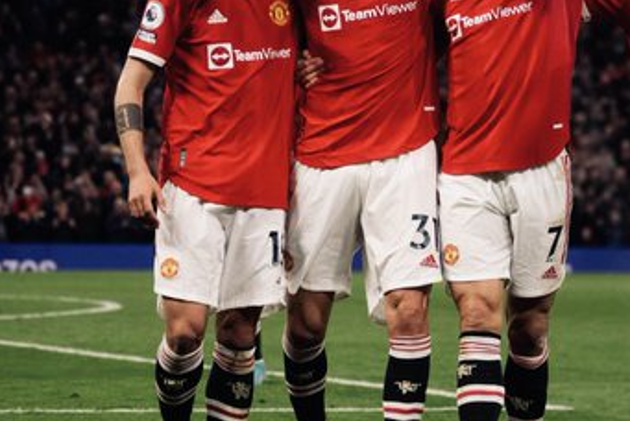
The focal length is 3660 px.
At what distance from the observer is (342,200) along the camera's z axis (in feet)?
45.5

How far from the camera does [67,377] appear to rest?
77.9ft

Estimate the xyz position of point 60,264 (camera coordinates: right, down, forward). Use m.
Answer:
(-3.79, 0.81, 54.53)

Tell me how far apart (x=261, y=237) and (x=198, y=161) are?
15.3 inches

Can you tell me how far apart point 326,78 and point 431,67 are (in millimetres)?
414

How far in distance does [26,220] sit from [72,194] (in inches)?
38.0

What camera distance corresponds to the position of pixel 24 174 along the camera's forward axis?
55.9m

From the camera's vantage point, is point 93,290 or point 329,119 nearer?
point 329,119

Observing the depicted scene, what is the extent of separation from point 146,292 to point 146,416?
23.8 m

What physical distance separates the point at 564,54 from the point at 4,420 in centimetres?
564

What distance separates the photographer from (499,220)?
45.0 ft

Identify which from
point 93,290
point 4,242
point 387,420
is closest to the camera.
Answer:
point 387,420

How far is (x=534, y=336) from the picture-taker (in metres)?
14.0

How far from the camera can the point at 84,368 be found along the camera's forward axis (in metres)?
25.1

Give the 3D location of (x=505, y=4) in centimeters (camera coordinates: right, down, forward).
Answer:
(72, -78, 1381)

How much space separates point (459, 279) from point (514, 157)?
0.53 m

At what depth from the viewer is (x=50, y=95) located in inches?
2345

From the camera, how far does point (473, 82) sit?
13853 millimetres

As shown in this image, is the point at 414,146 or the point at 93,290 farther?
the point at 93,290

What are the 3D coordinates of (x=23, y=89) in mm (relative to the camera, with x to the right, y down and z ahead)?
(-4710, -1953, 59186)

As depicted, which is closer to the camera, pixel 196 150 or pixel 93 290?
pixel 196 150

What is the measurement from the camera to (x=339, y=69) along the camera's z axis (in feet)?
45.7

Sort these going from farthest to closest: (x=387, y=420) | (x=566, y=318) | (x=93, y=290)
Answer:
(x=93, y=290), (x=566, y=318), (x=387, y=420)
